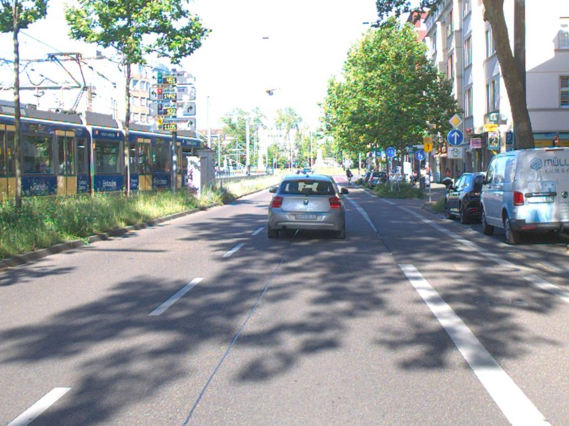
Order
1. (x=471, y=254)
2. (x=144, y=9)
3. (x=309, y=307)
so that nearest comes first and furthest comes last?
(x=309, y=307)
(x=471, y=254)
(x=144, y=9)

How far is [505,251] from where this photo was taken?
16921mm

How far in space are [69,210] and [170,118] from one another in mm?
14614

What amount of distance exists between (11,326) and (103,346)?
156 centimetres

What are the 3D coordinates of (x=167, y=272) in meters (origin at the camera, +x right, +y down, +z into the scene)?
(-1.72, 0.84, 13.22)

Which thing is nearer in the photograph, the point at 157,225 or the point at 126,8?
the point at 157,225

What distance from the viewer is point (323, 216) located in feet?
62.5

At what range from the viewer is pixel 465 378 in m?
6.70

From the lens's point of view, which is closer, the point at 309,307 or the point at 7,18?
the point at 309,307

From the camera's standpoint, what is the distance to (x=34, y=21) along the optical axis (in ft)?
62.9

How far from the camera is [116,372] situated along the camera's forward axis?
270 inches

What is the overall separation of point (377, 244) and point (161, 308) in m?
9.12

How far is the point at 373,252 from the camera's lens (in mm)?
16591

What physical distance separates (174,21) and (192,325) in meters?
20.3

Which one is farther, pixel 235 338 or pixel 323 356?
pixel 235 338

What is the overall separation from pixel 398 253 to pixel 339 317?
24.1 ft

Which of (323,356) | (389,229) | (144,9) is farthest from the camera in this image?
(144,9)

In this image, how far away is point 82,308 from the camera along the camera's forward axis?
9.90 m

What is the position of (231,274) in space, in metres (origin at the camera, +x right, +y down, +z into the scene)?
(-0.76, 0.86, 12.94)

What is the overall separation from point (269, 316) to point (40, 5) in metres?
12.3

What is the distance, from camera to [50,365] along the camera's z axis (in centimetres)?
700

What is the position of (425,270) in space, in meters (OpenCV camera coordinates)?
(2.16, 0.85, 13.55)

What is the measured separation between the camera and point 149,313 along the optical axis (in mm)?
9601
